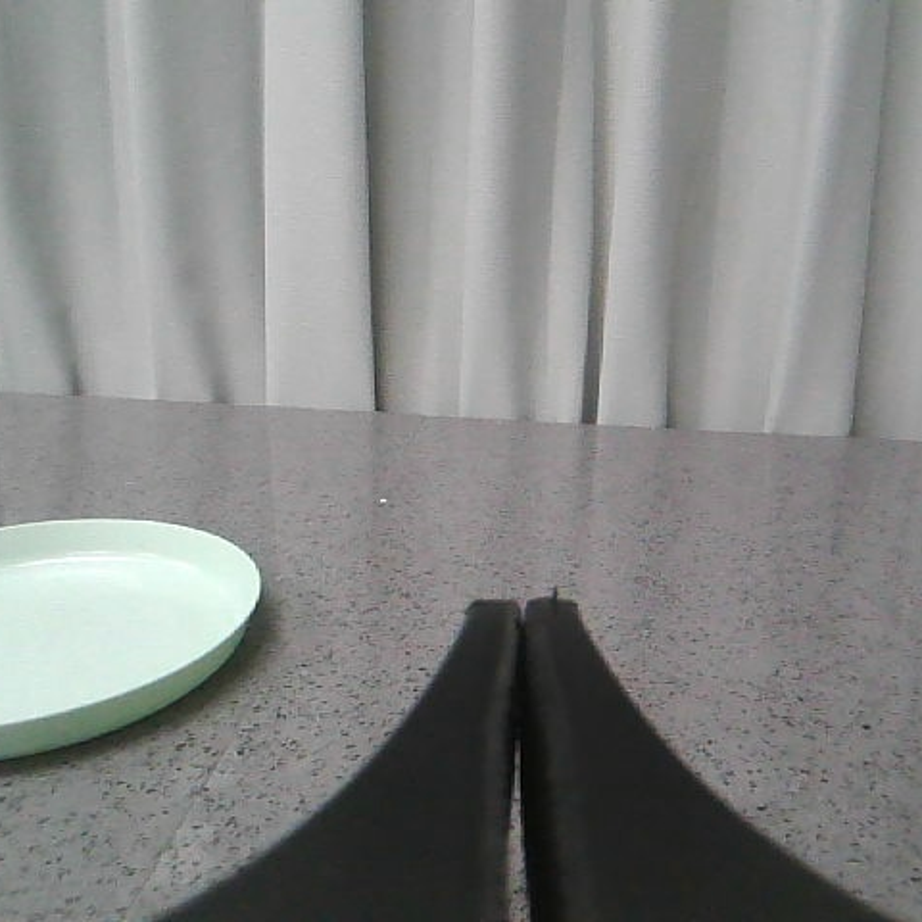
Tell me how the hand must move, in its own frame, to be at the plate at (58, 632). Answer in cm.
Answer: Move the gripper 19.4 cm left, 15.5 cm down and 24.9 cm forward.
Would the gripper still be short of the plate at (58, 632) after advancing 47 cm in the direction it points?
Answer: No
